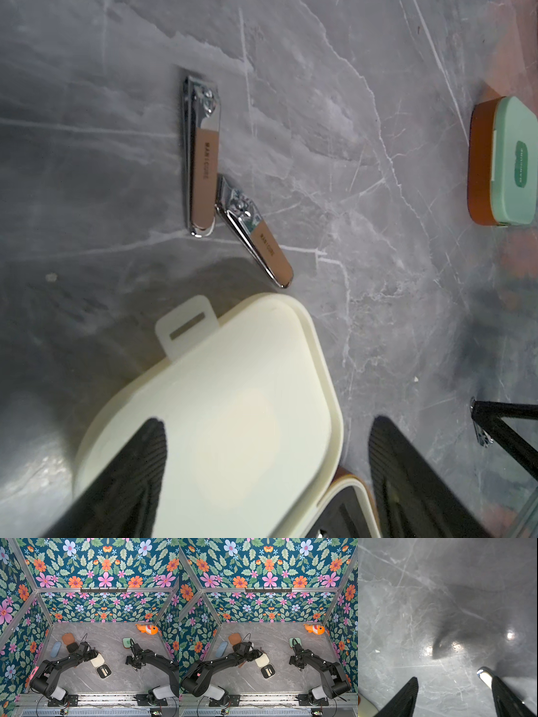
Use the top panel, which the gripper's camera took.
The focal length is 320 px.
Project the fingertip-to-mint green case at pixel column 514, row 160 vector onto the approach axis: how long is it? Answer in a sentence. Moving straight along its axis, the tool tip reaches the level of the mint green case at pixel column 514, row 160 after 9.6 in.
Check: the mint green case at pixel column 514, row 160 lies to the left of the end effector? no
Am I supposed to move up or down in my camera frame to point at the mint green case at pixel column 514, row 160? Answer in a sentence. To be aimed dead at the mint green case at pixel column 514, row 160, I should move in my camera view up.
